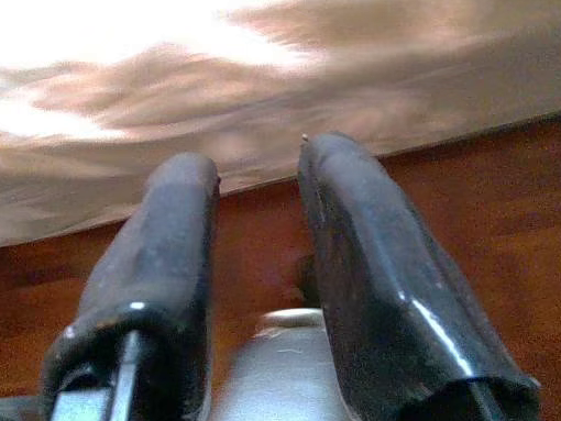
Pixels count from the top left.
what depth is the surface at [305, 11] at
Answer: 0.276 metres.
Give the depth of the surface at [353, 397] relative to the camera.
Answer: 0.072 metres.
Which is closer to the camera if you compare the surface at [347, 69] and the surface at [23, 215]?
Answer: The surface at [347, 69].
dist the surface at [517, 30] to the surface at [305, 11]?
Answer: 0.141 metres.
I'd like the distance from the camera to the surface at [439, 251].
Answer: 0.065 metres.
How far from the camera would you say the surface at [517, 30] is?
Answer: 0.295 metres.
